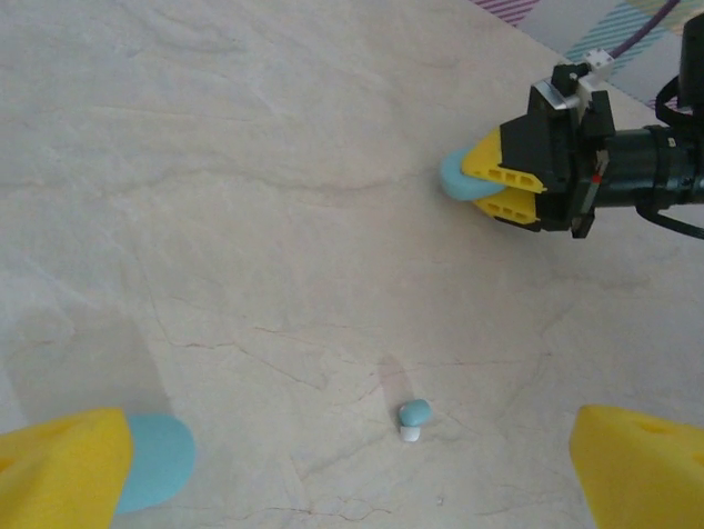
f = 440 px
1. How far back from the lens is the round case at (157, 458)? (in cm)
20
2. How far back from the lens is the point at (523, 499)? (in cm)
30
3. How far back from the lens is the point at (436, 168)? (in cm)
39
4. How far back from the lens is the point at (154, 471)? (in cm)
19
